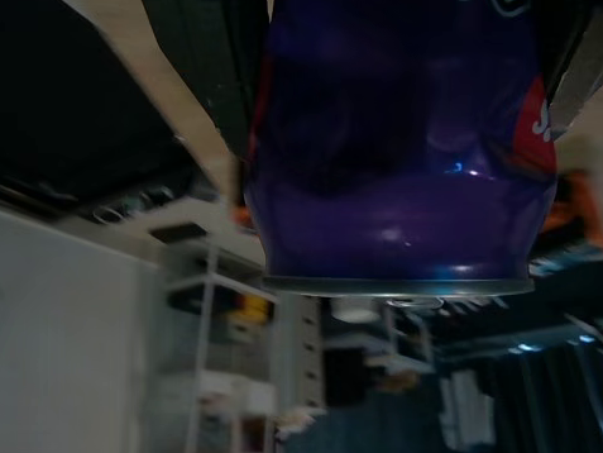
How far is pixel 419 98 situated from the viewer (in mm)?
65

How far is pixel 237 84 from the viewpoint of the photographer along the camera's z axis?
7.4 centimetres

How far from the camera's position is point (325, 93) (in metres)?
0.069

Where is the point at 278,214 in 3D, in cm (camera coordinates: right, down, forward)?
(-0.3, -0.2, 7.3)

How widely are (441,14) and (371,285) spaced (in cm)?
3.8

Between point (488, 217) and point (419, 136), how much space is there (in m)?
0.014

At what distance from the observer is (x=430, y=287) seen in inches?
2.65

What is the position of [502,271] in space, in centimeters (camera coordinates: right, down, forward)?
(2.9, 0.6, 7.0)

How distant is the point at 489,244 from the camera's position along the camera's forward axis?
6.7 cm

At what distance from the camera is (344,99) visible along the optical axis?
68 millimetres

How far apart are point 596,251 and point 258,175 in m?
0.379

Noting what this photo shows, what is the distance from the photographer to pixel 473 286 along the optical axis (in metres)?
0.069

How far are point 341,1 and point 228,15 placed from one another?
0.016 m

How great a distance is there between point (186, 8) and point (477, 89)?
0.039 m

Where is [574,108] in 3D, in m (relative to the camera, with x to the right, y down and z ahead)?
(0.044, -0.019, 0.077)

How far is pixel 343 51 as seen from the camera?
69 millimetres

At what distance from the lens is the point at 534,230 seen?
0.073 m
